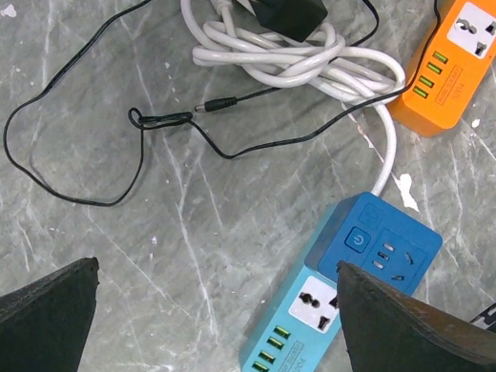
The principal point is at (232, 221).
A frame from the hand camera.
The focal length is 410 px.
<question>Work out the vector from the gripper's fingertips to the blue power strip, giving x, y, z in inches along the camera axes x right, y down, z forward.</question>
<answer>3.5, -0.3, 4.0</answer>
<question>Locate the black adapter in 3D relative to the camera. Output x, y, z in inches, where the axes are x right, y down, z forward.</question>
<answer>1.6, -5.8, 11.2</answer>
